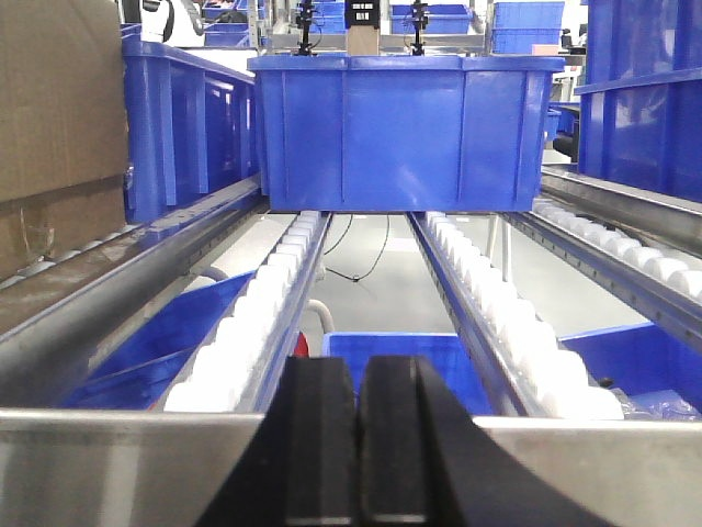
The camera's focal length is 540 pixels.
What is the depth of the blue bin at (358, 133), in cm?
63.6
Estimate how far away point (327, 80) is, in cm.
60.6
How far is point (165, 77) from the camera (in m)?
0.536
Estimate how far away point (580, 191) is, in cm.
74.7
